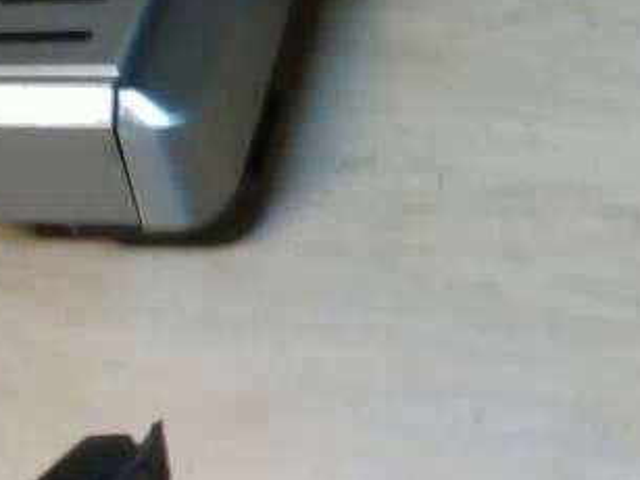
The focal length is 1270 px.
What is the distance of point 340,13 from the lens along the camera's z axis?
0.429 m

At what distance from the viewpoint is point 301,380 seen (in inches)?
13.69

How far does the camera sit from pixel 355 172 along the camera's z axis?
15.23 inches

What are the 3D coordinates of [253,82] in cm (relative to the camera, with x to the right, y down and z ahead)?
(-2.0, -4.6, 37.8)

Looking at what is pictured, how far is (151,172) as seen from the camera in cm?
35.6

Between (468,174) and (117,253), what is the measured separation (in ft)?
0.352

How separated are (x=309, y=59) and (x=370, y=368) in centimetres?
12.2

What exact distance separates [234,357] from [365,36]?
0.124 m

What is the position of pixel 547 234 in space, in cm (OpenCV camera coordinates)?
(6.4, -0.1, 35.7)

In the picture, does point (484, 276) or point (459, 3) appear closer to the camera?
point (484, 276)

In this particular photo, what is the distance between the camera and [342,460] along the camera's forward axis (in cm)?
33.1

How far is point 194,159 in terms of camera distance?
0.355 meters

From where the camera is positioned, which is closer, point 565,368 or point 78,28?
point 565,368

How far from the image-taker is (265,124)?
40.7 centimetres

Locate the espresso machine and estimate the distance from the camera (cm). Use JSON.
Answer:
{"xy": [167, 136], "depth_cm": 34.8}

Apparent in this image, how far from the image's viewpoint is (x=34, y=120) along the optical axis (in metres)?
0.353

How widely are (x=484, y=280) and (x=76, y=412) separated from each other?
11.7 cm

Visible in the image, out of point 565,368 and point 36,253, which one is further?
point 36,253
